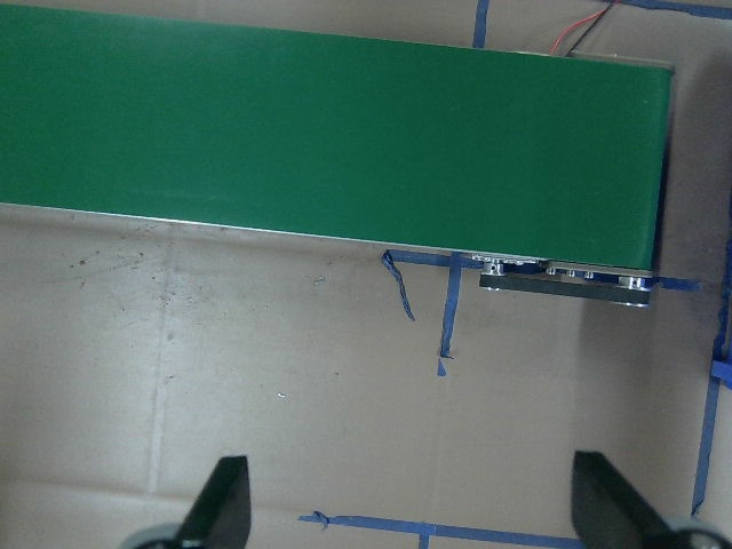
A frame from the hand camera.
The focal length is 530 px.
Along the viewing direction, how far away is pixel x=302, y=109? Roughly 39.5 centimetres.
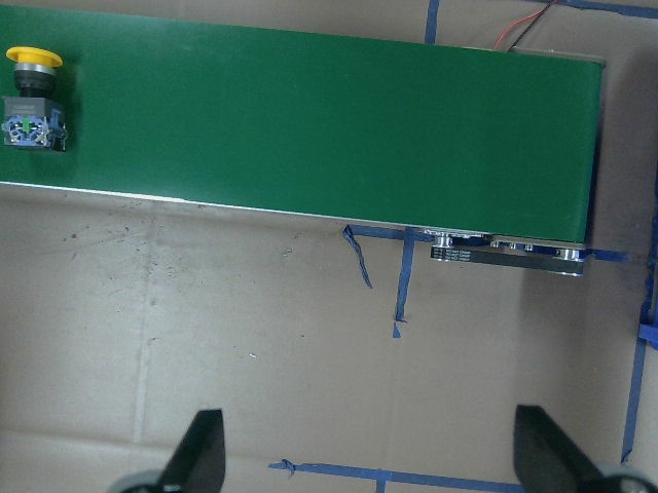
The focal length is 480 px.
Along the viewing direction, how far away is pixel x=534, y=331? Roughly 46.9 centimetres.
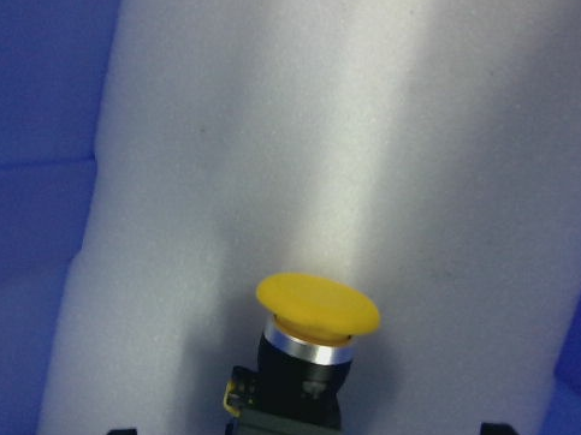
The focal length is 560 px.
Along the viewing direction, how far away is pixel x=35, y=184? Roughly 14.9 centimetres.
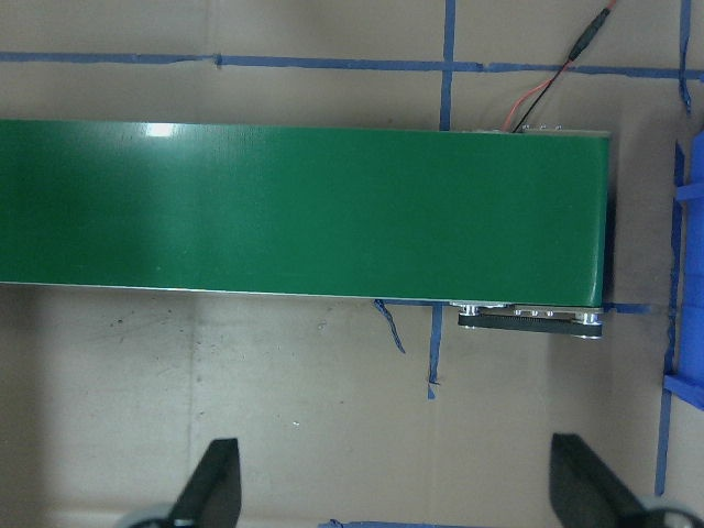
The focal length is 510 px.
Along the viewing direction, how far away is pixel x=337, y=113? Roughly 52.0 centimetres.
